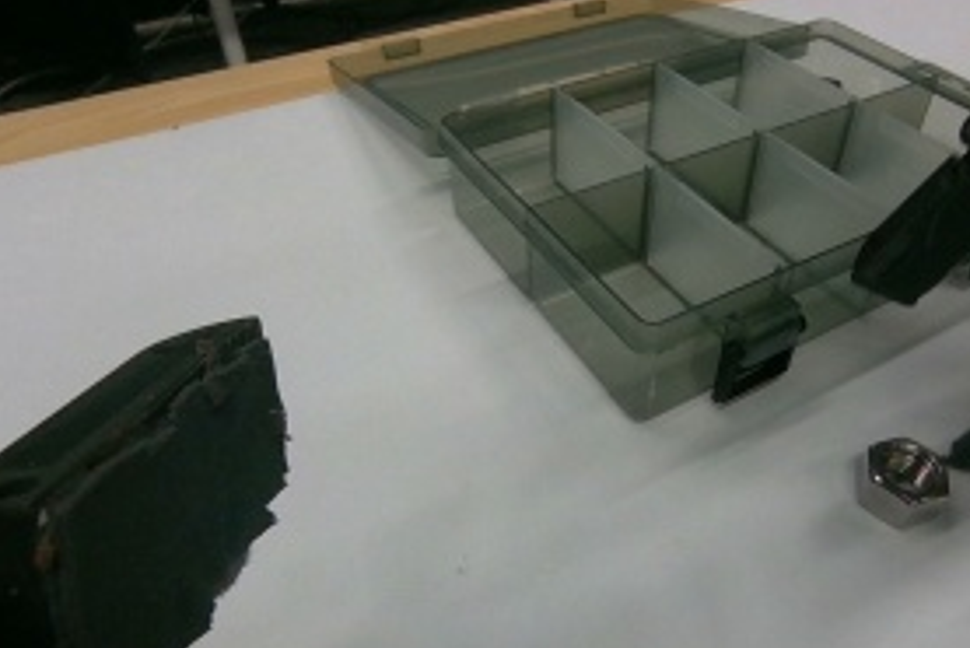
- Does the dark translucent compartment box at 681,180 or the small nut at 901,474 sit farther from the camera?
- That would be the dark translucent compartment box.
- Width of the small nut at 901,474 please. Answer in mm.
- 22 millimeters
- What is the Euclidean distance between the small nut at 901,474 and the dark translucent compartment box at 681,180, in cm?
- 11.1 centimeters
